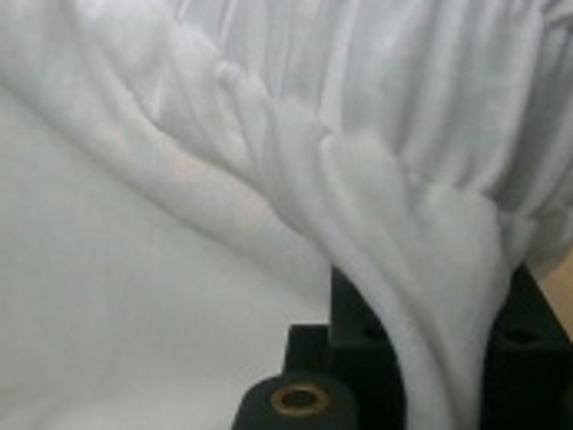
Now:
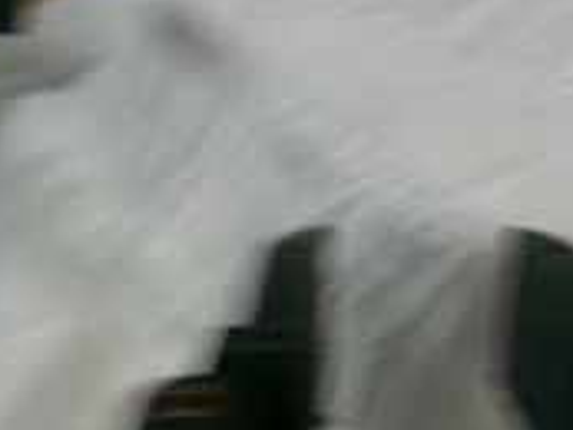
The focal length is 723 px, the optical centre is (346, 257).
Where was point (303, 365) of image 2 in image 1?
on the gripper
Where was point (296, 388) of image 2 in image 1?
on the gripper
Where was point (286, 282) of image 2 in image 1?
on the gripper
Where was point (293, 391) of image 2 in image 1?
on the gripper
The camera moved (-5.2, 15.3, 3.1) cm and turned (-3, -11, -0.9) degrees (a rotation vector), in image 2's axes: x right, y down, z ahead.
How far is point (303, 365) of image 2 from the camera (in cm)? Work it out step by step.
In image 1: it moves with the camera, so can't triangulate
Estimated depth ≈ 7.9 cm
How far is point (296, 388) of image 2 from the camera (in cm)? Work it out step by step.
In image 1: it moves with the camera, so can't triangulate
Estimated depth ≈ 7.8 cm
